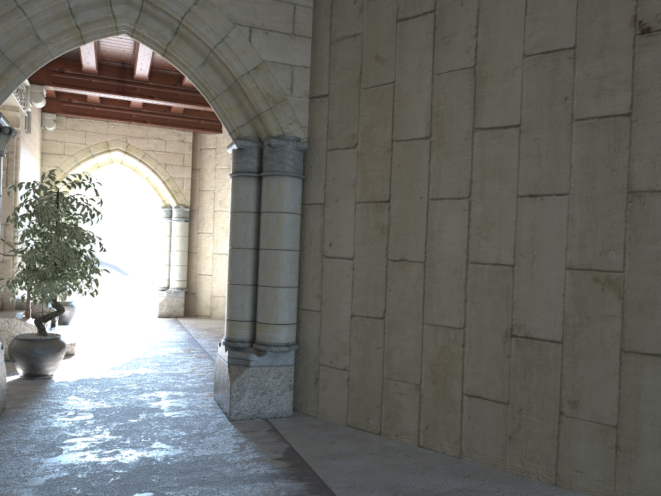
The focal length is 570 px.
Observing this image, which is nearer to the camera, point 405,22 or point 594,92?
point 594,92

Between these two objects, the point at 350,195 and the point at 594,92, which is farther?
the point at 350,195

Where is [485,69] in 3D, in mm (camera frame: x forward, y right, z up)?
(2908, 786, 1043)

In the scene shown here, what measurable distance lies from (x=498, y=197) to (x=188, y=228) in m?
6.96

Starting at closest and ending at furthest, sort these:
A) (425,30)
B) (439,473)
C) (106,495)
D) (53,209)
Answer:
(106,495) < (439,473) < (425,30) < (53,209)

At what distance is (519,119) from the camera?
2.79m

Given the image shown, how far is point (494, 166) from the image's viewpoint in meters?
2.87

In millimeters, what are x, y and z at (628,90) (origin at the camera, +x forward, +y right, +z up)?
(2473, 1289, 795)

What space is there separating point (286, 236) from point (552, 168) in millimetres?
1602

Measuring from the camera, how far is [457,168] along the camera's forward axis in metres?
3.00

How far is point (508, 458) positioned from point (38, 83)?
6678 millimetres

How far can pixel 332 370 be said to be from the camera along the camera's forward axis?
3.55 metres

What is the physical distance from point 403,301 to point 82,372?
9.56 ft

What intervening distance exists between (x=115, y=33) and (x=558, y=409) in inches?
126

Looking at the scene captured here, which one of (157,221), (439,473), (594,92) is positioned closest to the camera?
(594,92)

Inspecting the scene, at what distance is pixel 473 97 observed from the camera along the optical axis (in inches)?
116

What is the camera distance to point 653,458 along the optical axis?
2.40 m

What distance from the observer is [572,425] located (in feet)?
8.57

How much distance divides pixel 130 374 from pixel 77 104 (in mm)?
5259

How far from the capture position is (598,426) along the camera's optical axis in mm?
2540

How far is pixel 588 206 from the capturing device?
258 centimetres

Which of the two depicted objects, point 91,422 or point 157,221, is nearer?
point 91,422

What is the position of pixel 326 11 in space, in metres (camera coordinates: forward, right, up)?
(3.61, -0.02, 1.66)
